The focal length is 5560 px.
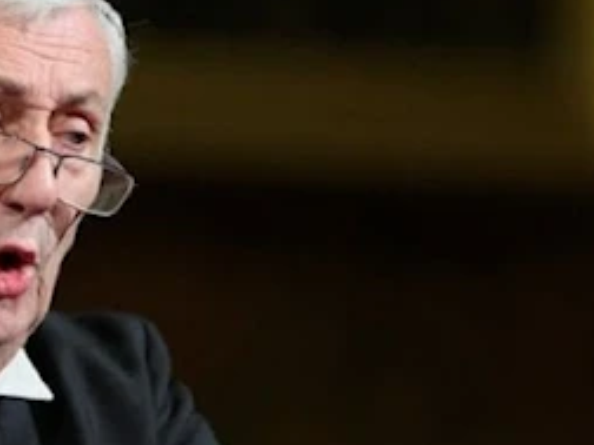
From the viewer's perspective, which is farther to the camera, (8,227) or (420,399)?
(420,399)

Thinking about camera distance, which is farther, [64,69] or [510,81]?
[510,81]

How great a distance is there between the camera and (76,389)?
549cm

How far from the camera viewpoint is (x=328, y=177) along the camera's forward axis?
30.6 feet

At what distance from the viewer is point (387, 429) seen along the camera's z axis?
9.49 metres

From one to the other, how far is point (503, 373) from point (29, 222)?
4514 millimetres

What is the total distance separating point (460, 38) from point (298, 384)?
0.65m

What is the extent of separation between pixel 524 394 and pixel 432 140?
21.6 inches

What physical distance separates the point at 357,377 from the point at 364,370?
0.06 ft

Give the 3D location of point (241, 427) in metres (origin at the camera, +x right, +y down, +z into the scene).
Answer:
(-0.09, 0.34, 9.36)

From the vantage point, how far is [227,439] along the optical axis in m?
9.32

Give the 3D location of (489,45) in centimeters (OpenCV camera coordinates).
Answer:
(32, -30, 936)

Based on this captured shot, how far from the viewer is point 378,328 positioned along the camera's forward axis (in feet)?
31.2

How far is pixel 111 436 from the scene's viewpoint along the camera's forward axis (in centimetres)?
551

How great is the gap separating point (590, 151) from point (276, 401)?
0.68m

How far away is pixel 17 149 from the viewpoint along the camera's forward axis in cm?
510

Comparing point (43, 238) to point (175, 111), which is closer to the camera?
point (43, 238)

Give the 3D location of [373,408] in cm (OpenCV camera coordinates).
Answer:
(13, 32, 949)

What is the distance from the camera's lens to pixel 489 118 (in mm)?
9316

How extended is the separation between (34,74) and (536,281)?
180 inches

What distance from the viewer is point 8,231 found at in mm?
5094
